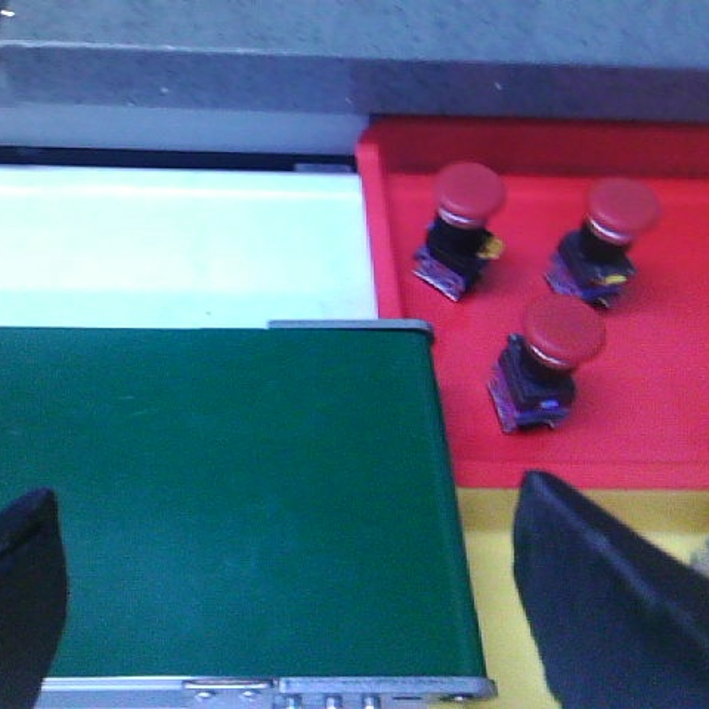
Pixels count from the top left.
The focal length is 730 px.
1. Would you say the domed red button at x=563, y=331 is left or right of the gripper?
Right.
2. Would you say the red tray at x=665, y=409 is left or right of the gripper?
Right.
3. How far in the gripper's pointing direction does the red tray lie beyond the fingertips?
Around 26.4 cm forward.
